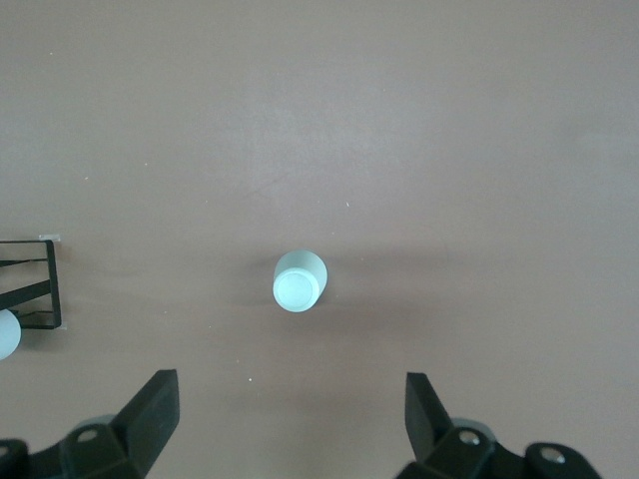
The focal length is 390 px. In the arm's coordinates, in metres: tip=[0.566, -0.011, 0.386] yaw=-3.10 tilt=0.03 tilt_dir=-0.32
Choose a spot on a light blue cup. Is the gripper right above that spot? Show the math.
Light blue cup: pixel (301, 276)
Going straight down, the gripper lands at: (320, 254)
Error right in the picture ~ -0.021 m
Error up in the picture ~ -0.016 m
Picture right, in the arm's axes = (cos(yaw), sin(yaw)) = (cos(-3.10), sin(-3.10)) = (-0.999, -0.042)
Picture up, in the arm's axes = (-sin(yaw), cos(yaw)) = (0.042, -0.999)
Move = error right * picture right + error up * picture up = -0.021 * (-0.999, -0.042) + (-0.016) * (0.042, -0.999) = (0.020, 0.017) m
Target = tip + move = (0.566, -0.011) + (0.020, 0.017) = (0.586, 0.006) m
Length of the move = sqrt(0.020**2 + 0.017**2) = 0.026 m
Lined up (within 0.02 m)? 0.026 >= 0.02, so no
